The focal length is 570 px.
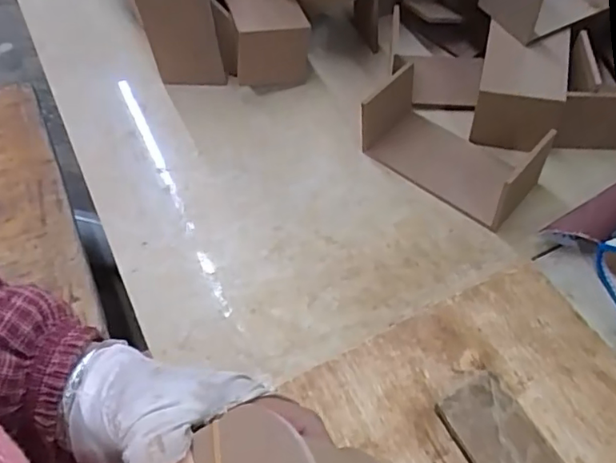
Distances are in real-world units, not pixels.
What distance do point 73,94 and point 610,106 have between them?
1.520 feet

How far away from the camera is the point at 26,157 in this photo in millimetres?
801

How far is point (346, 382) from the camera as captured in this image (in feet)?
1.165

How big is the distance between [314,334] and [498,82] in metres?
0.234

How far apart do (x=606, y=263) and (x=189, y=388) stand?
0.297m

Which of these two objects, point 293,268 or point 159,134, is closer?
point 293,268

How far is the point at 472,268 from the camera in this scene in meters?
0.403

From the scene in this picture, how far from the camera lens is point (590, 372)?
1.140 feet

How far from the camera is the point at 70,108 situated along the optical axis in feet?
1.712

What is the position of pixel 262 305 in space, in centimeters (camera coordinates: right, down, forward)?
(-3.2, 5.2, 39.7)

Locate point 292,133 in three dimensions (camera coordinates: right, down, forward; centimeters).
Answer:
(-1.4, -8.6, 49.7)

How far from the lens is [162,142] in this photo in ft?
1.603

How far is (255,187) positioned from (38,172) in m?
0.468

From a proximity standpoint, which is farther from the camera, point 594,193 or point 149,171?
point 149,171

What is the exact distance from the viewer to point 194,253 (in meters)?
0.427

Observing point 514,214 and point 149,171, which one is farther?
point 149,171

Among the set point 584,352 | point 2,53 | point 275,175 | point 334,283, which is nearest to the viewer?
point 584,352

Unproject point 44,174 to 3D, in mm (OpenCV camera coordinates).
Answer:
(-365, -79, 786)

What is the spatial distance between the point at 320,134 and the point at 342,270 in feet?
0.451

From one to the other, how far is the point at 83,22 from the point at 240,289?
1.308 ft

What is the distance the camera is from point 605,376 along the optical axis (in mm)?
345

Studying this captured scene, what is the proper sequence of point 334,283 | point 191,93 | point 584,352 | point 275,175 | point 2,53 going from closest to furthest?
point 584,352, point 334,283, point 275,175, point 191,93, point 2,53

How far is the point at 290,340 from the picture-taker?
1.255 ft
